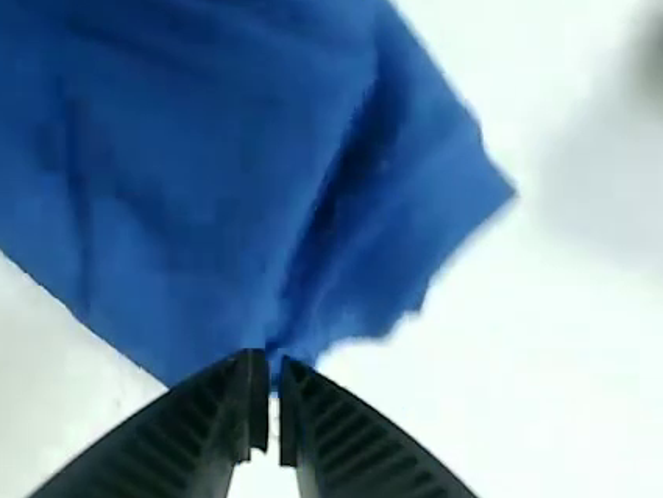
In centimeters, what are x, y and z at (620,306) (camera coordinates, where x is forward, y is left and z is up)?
(19.1, -7.7, -1.5)

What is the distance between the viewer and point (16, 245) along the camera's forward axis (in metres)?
0.17

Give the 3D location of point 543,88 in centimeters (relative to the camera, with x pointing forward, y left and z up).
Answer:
(17.6, -5.2, 3.9)

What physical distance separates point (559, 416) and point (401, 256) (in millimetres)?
65

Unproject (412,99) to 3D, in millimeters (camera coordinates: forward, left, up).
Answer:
(170, -19, 36)

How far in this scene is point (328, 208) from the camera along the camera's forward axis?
0.577ft

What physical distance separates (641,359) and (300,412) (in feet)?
0.40

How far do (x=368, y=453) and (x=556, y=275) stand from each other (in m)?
0.10

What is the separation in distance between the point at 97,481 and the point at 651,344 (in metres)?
0.15

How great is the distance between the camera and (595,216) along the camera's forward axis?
0.18 meters

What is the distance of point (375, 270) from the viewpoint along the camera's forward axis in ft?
0.59

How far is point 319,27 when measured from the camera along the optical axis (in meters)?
0.17

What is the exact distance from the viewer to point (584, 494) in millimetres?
203

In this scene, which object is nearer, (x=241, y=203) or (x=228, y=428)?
(x=228, y=428)

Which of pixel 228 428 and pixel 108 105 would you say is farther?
pixel 108 105

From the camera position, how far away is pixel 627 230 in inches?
7.33

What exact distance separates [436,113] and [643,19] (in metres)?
0.06

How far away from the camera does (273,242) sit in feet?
0.57

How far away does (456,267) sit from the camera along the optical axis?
0.604 feet

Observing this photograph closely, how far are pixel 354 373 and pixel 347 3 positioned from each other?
0.09 m
